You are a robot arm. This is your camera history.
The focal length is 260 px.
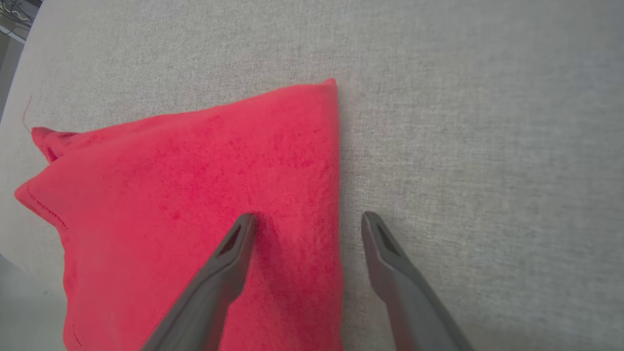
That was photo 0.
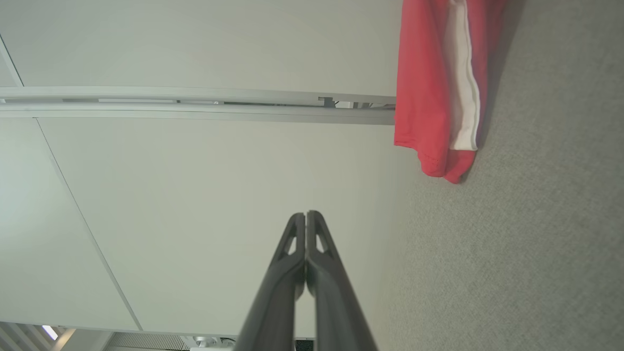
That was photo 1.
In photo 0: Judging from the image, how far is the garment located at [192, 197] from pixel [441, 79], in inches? 5.1 inches
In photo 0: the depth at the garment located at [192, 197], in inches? 5.4 inches
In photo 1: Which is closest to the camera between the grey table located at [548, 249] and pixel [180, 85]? The grey table located at [548, 249]
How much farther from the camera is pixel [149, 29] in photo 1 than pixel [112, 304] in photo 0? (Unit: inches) 17.3 inches
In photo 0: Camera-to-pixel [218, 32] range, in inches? 6.8 inches
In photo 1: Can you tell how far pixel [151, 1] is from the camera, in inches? 22.3 inches
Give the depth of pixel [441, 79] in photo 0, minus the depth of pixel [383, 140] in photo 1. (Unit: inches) -22.8 inches
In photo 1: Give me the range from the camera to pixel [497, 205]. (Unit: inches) 7.5 inches
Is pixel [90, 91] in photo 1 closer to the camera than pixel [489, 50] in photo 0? No
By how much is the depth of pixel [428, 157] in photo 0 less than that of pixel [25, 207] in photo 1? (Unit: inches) 25.1 inches
